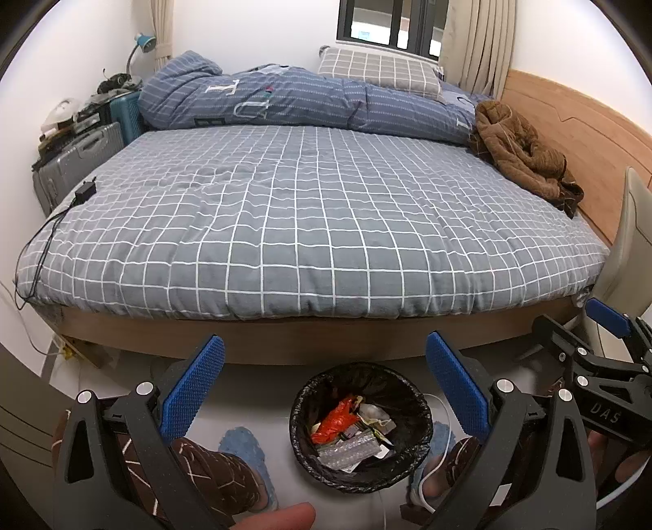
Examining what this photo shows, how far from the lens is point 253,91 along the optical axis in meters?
0.808

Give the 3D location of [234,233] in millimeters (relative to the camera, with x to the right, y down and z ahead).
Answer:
(-132, -50, 353)

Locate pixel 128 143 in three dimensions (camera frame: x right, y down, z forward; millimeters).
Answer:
(-931, -592, 809)

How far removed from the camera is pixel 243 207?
0.405 metres

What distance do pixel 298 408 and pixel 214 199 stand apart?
426mm

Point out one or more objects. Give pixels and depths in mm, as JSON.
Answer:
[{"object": "black-lined trash bin", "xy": [360, 428], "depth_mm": 532}]

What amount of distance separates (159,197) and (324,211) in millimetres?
340

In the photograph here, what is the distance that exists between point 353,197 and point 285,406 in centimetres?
59.1

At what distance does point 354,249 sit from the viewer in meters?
0.353

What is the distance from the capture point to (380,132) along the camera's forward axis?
0.934m

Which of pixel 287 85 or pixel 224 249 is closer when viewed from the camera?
pixel 224 249

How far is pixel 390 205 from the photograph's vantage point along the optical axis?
46.4 centimetres

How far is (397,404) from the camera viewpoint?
1.634 ft

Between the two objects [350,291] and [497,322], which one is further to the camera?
[497,322]

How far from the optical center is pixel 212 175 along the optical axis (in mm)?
511

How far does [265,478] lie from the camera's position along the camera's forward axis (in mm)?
447

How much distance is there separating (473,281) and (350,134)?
0.785 metres

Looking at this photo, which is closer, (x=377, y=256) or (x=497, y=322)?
(x=377, y=256)
